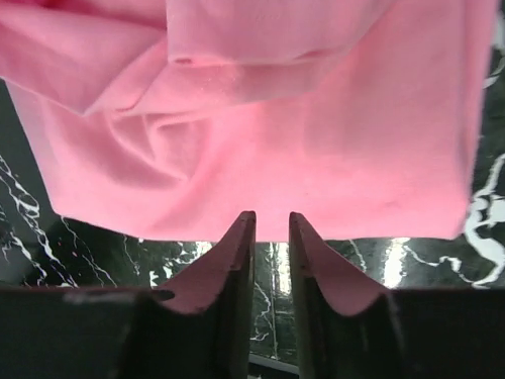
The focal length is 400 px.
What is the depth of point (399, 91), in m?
0.16
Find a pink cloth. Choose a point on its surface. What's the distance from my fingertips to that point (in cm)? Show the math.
Where the fingertips would meet: pixel (271, 220), depth ≈ 14.9 cm
Pink cloth: pixel (203, 73), depth ≈ 13.7 cm
Ahead = object depth - fingertip depth = 13.7 - 14.9 = -1.2 cm
Right of the fingertips ≈ -2.3 cm
Down from the fingertips ≈ -5.3 cm
Total distance = √(ahead² + right² + down²) = √((-1.2)² + (-2.3)² + (-5.3)²) = 5.9 cm
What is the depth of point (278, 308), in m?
0.29
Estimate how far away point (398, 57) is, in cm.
15.0
